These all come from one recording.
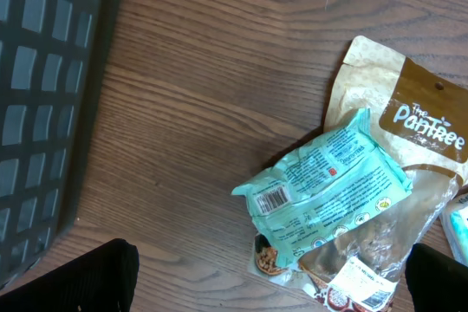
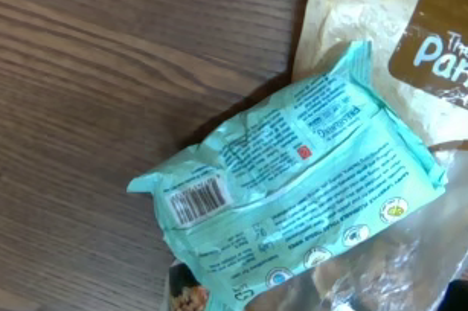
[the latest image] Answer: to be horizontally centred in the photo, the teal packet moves left.
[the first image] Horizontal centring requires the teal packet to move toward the left.
